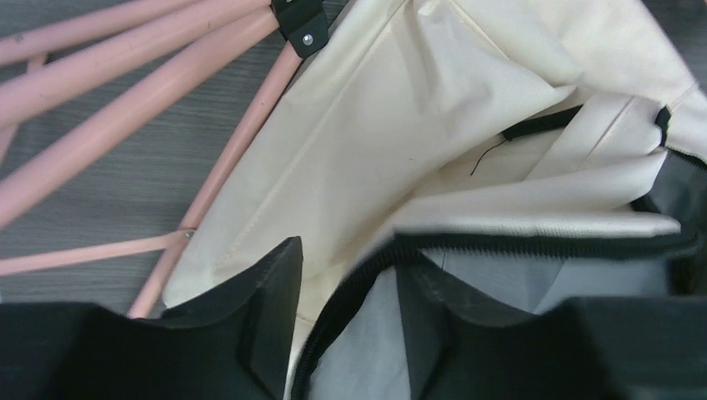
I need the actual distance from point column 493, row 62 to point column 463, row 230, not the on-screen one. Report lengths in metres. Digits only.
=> 0.138
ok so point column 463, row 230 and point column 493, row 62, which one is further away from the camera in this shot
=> point column 493, row 62
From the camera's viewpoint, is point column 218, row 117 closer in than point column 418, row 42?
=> No.
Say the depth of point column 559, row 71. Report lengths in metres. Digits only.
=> 0.233
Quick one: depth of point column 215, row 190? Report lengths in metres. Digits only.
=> 0.246
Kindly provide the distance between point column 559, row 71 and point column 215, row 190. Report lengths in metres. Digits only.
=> 0.241
